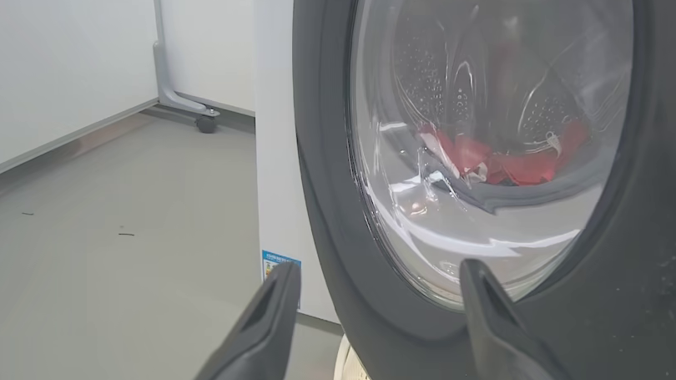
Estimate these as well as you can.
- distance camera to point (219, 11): 80cm
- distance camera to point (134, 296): 56cm
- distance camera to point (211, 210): 71cm
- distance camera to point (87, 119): 81cm
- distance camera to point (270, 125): 41cm
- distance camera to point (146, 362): 49cm
